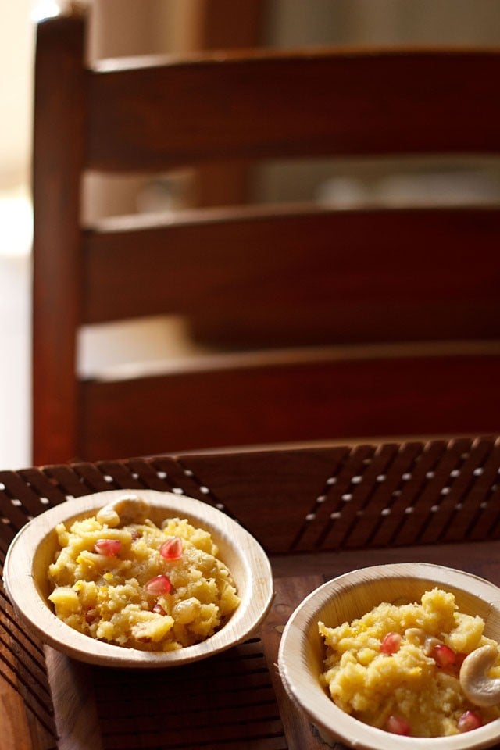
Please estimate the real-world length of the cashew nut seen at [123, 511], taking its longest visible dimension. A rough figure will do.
Approx. 24mm
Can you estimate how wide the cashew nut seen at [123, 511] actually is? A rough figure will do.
Approx. 12mm
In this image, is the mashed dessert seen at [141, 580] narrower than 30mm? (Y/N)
N
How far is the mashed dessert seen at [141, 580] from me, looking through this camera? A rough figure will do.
Approx. 667mm
